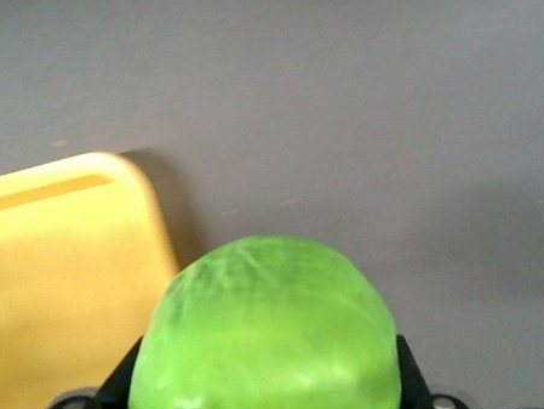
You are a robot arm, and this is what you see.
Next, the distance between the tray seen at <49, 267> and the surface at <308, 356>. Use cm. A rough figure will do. 30
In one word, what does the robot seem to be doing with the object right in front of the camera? Grasping
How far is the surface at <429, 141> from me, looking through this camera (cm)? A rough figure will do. 28
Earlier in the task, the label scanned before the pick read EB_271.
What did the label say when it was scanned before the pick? It read EB_271
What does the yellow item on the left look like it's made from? Smooth plastic, it seems
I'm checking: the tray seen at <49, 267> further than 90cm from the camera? No.
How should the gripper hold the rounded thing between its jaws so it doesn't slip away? Keep a steady, gentle squeeze on both sides of it.
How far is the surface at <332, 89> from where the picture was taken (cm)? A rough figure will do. 29
